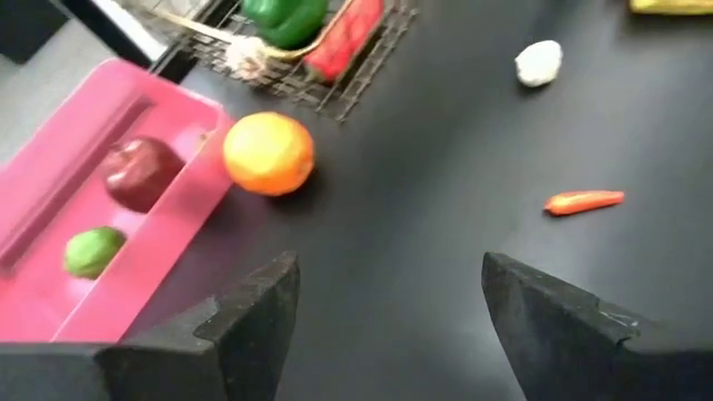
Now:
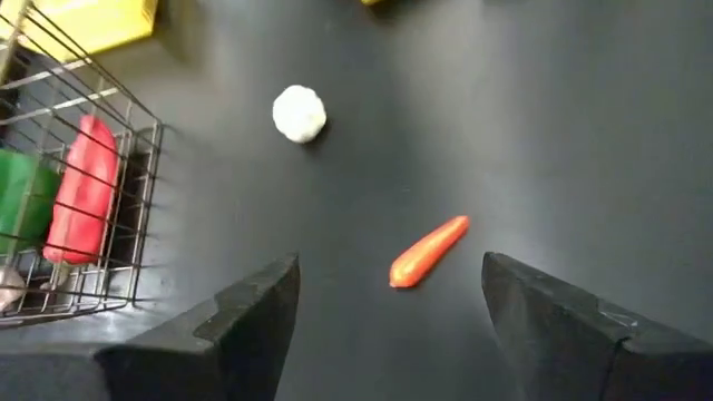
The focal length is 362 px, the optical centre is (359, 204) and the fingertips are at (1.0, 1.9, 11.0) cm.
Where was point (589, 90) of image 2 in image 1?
out of view
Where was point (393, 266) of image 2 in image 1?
[555, 196]
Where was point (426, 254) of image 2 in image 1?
[582, 201]
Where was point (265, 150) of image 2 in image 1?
[491, 76]
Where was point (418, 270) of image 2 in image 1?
[569, 208]
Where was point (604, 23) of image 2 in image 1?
out of view
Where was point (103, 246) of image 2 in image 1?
[340, 75]
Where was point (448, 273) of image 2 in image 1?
[586, 222]
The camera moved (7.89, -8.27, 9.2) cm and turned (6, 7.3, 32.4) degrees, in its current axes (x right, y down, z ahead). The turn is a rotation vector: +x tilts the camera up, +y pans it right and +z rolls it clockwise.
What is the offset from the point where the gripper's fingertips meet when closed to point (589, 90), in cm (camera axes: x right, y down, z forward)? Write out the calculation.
In image 1: out of view, so can't triangulate
Depth ≈ 21.4 cm
Right of the camera ≈ 13.8 cm
Down from the camera ≈ -6.8 cm
Offset = (right, down, depth) − fingertips = (13.8, -6.8, 21.4) − (1.0, 1.9, 11.0) = (12.8, -8.7, 10.4) cm
Would the fingertips close on that exact spot? no
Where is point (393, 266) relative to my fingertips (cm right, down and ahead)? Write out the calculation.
In image 1: (555, 196)
Lens distortion: small
With the camera's turn undone = (555, 196) rotated by (-6, -7.3, -32.4) degrees = (477, 146)
Parallax in y = 146 − 266 = -120 px
Pixels from centre = 146 − 204 = -58 px
Depth = (focal length × move down − pixels from centre × move ahead) / parallax = (362 × (-8.27) − (-58) × 9.2) / (-120) = (-2993.74 − (-533.6)) / (-120) = -2460.14 / (-120) = 20.5 cm
Right of the camera = (x − centre x) × depth / focal length = (393 − 359) × 20.5 / 362 = 1.9 cm
Down from the camera = (y − centre y) × depth / focal length = (266 − 204) × 20.5 / 362 = 3.5 cm
Offset = (right, down, depth) − fingertips = (1.9, 3.5, 20.5) − (1.0, 1.9, 11.0) = (0.9, 1.6, 9.5) cm
Would the fingertips close on that exact spot? no
